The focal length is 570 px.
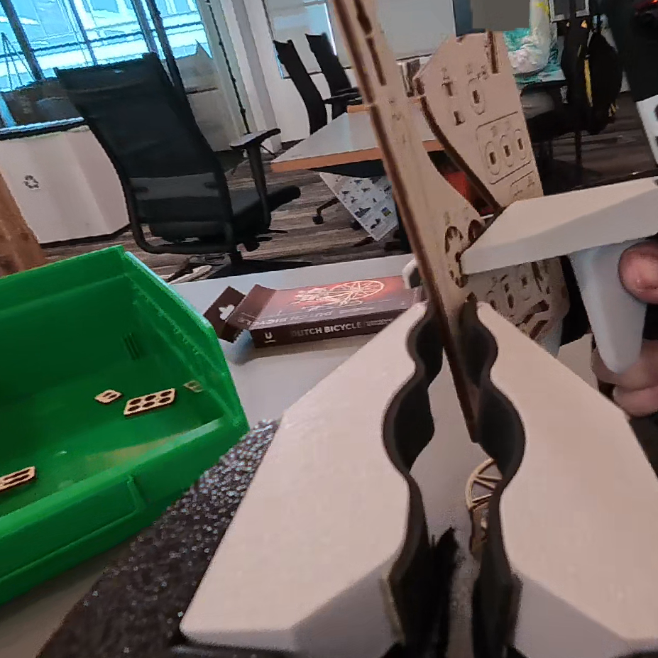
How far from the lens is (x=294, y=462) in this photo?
0.290ft

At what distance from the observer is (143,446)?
0.438 metres

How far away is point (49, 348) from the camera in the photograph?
560mm

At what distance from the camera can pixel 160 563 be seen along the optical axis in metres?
0.076

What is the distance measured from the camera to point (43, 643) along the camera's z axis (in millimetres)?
298

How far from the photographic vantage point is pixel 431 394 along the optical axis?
1.328 feet

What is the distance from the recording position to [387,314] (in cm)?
51.1

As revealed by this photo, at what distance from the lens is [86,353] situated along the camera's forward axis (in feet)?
1.879
